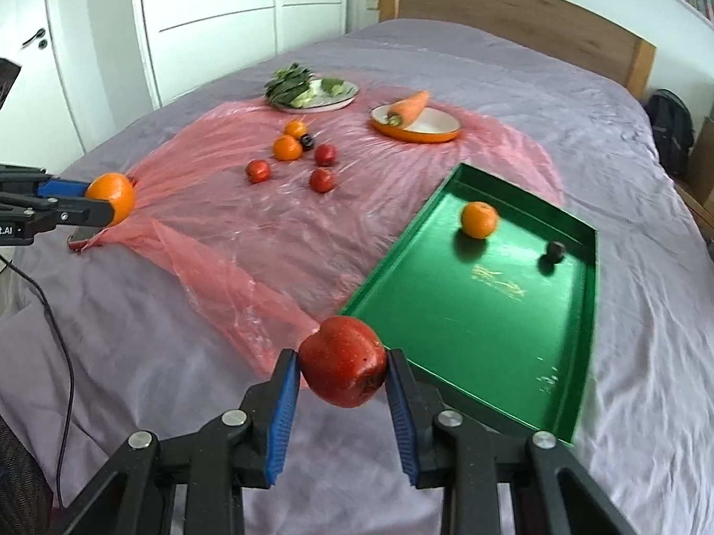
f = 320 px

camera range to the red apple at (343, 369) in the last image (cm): 10.5
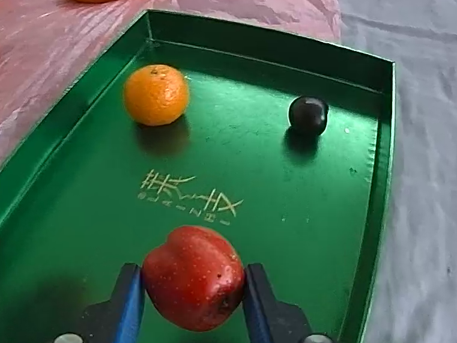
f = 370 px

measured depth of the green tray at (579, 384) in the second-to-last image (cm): 21.0
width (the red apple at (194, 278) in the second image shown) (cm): 3.1
